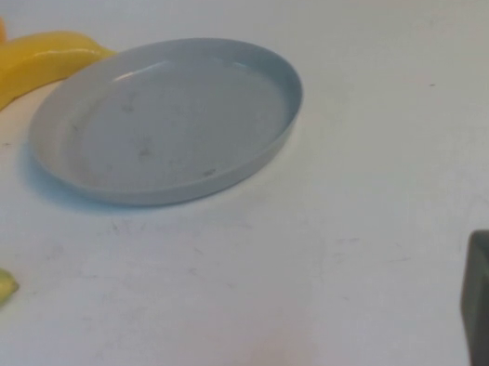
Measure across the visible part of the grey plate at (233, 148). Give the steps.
Actual size ≈ 19.2 cm
Edge pixels: (28, 151), (302, 96)
Size in the image = √((302 - 28)² + (151 - 96)²) = 279 px
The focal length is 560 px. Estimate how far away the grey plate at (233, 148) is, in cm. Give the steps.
Distance = focal length · actual size / size in the image = 560 · 19.2 / 279 = 38.5 cm
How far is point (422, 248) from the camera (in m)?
0.312
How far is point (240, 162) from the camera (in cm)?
37.7
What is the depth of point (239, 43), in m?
0.484
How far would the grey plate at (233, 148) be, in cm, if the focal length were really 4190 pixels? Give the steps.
Distance = focal length · actual size / size in the image = 4190 · 19.2 / 279 = 288.3 cm
